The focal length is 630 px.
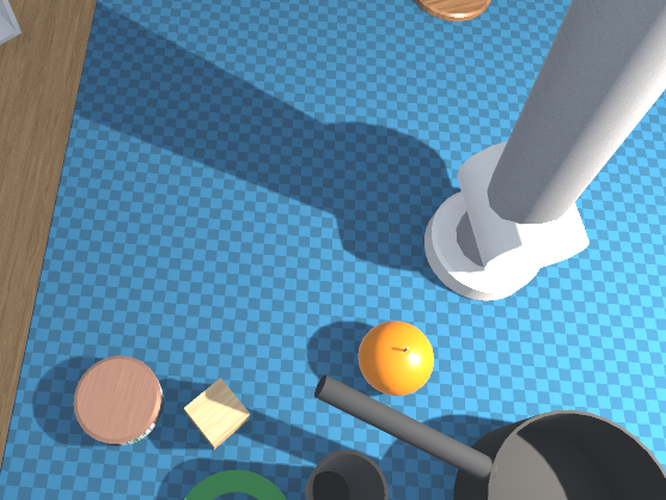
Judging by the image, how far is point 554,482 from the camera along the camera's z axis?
674 millimetres

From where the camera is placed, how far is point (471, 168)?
2.126 ft

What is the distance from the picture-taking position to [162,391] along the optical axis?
632 millimetres

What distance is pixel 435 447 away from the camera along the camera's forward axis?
0.57 m

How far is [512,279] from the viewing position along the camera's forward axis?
2.350 ft

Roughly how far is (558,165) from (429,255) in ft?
0.84

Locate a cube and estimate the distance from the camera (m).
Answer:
[217,413], 0.600 m

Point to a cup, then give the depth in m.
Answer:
[347,493], 0.635 m

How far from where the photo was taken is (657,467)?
0.61 metres

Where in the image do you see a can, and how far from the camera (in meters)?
(118, 401), 0.598 meters

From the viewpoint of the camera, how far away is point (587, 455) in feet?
2.26

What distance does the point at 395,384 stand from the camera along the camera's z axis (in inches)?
24.83

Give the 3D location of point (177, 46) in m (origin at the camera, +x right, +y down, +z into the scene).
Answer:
(-0.202, -0.265, 0.802)

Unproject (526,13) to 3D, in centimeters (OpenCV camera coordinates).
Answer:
(26.3, -32.6, 90.9)

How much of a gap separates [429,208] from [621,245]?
22.8 centimetres
